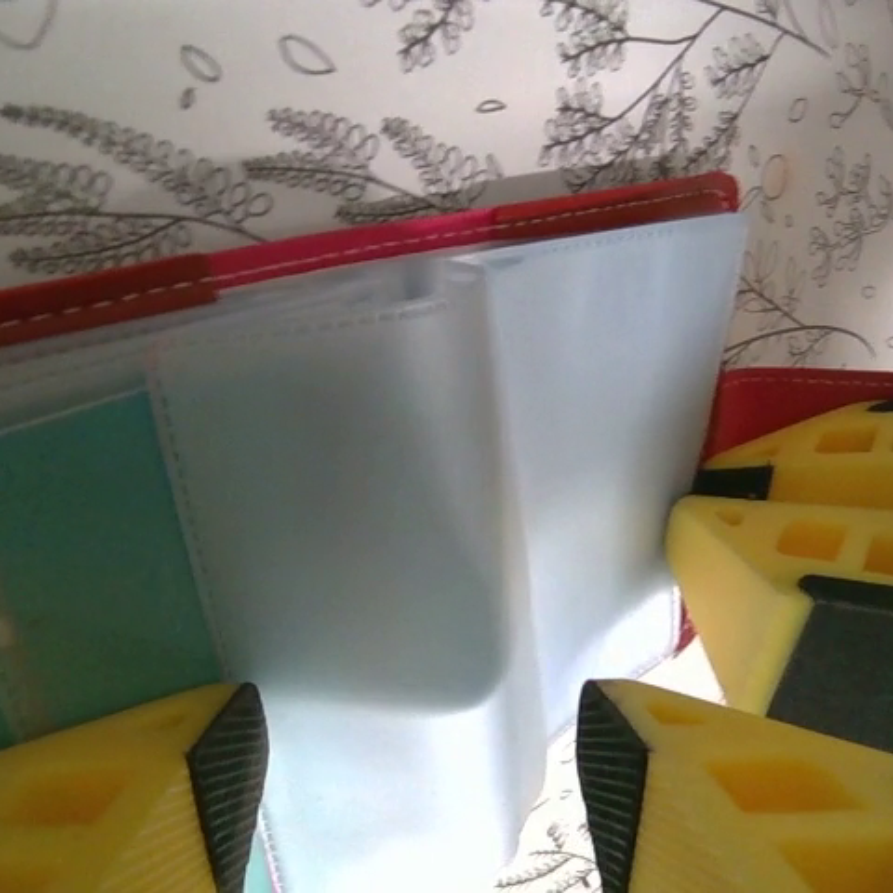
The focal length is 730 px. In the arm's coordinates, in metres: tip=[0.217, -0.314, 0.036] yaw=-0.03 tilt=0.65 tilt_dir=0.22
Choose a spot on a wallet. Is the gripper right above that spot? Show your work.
Wallet: pixel (363, 473)
Where the gripper would land: (391, 690)
Error right in the image ≈ -0.003 m
Error up in the image ≈ 0.032 m
Image right, in the arm's axes = (cos(yaw), sin(yaw)) = (cos(-0.03), sin(-0.03)) = (1.000, -0.030)
Image up, in the arm's axes = (-sin(yaw), cos(yaw)) = (0.030, 1.000)
Move = error right × image right + error up × image up = -0.003 × (1.000, -0.030) + 0.032 × (0.030, 1.000) = (-0.002, 0.032) m
New position = tip + move = (0.217, -0.314) + (-0.002, 0.032) = (0.215, -0.282) m
Length of the move = √((-0.002)² + 0.032²) = 0.032 m
Lined up (within 0.02 m)? 0.032 ≥ 0.02, so no
